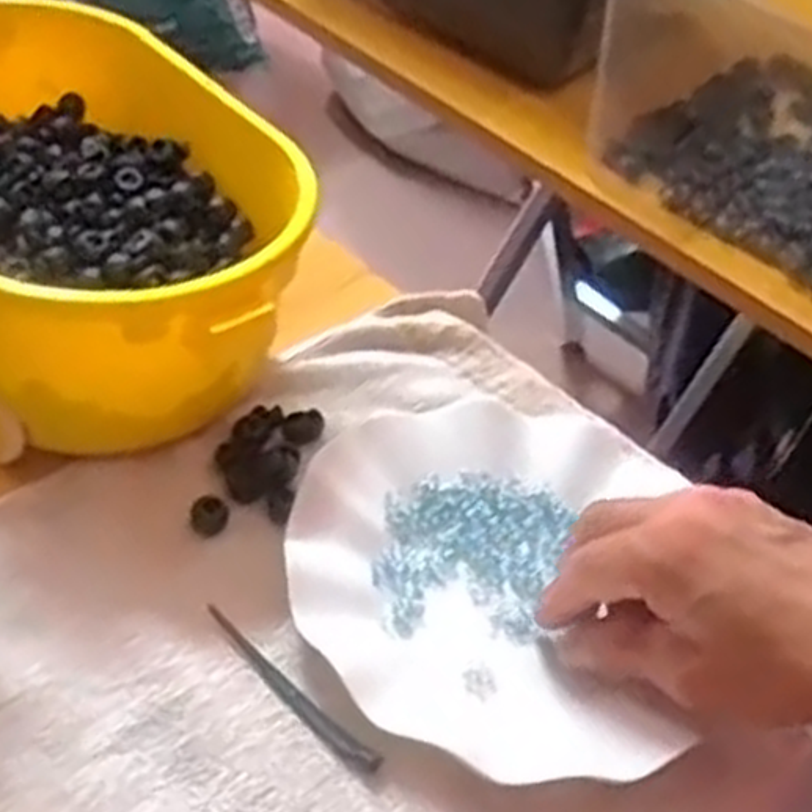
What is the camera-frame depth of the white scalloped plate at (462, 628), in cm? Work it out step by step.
Opposite edges: (299, 484), (685, 484)
True size parallel to the image plane ≈ 15.7 cm
Apparent size = 685 - 299 = 386 px
Focal length ≈ 1230 px
Distance from the camera = focal length * true size / apparent size = 1230 * 15.7 / 386 = 50.0 cm
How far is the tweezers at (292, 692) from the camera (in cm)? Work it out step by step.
Opposite edges: (209, 611), (379, 767)
True size parallel to the image plane ≈ 8.6 cm
Apparent size = sqrt((379 - 209)^2 + (767 - 611)^2) = 231 px
Distance from the camera = focal length * true size / apparent size = 1230 * 8.6 / 231 = 45.8 cm
